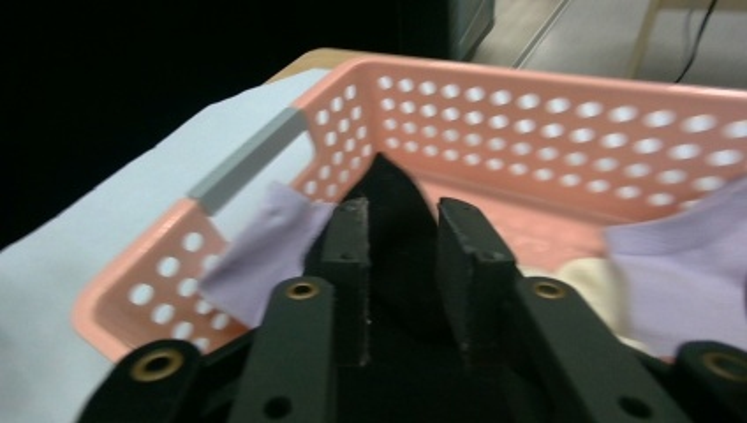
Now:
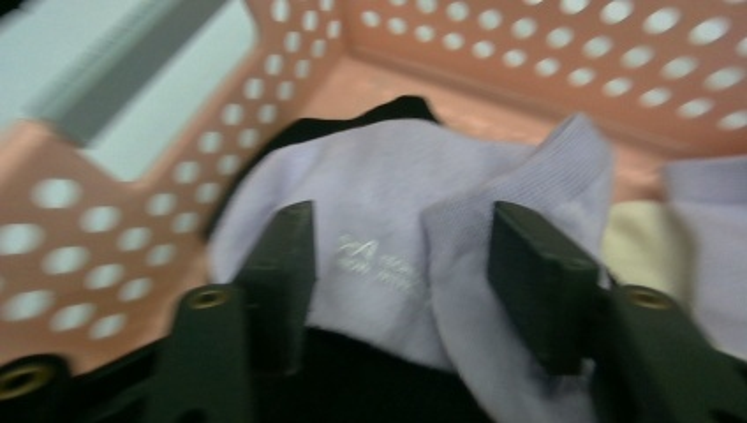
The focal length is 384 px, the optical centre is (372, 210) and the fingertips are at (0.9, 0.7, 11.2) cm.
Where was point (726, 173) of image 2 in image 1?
[649, 232]
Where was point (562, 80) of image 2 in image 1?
[530, 177]
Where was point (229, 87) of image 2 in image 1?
[294, 186]
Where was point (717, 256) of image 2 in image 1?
[645, 291]
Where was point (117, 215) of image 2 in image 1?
[220, 262]
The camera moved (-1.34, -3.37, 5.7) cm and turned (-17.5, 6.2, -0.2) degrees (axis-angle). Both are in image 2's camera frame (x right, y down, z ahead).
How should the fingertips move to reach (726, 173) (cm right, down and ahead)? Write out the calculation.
In image 1: (649, 232)
Lens distortion: small
Without the rotation = (649, 232) rotated by (17.5, -6.2, 0.2) degrees = (597, 116)
Parallax in x = 597 - 726 = -129 px
Pixels from centre = 597 - 372 = 225 px
Depth = (focal length × move right - pixels from centre × move ahead) / parallax = (384 × (-1.34) - 225 × 5.7) / (-129) = (-514.56 - 1282.5) / (-129) = -1797.06 / (-129) = 13.9 cm
Right of the camera = (x - centre x) × depth / focal length = (726 - 372) × 13.9 / 384 = 12.8 cm
Down from the camera = (y - centre y) × depth / focal length = (173 - 210) × 13.9 / 384 = -1.3 cm
Offset = (right, down, depth) - fingertips = (12.8, -1.3, 13.9) - (0.9, 0.7, 11.2) = (11.9, -2.0, 2.7) cm
Would closing now pinch that exact spot? no
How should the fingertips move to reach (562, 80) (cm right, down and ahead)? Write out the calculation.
In image 1: (530, 177)
Lens distortion: small
Without the rotation = (530, 177) rotated by (17.5, -6.2, 0.2) degrees = (493, 56)
Parallax in x = 493 - 562 = -69 px
Pixels from centre = 493 - 372 = 121 px
Depth = (focal length × move right - pixels from centre × move ahead) / parallax = (384 × (-1.34) - 121 × 5.7) / (-69) = (-514.56 - 689.7) / (-69) = -1204.26 / (-69) = 17.5 cm
Right of the camera = (x - centre x) × depth / focal length = (562 - 372) × 17.5 / 384 = 8.7 cm
Down from the camera = (y - centre y) × depth / focal length = (80 - 210) × 17.5 / 384 = -5.9 cm
Offset = (right, down, depth) - fingertips = (8.7, -5.9, 17.5) - (0.9, 0.7, 11.2) = (7.8, -6.6, 6.3) cm
Would closing now pinch that exact spot? no
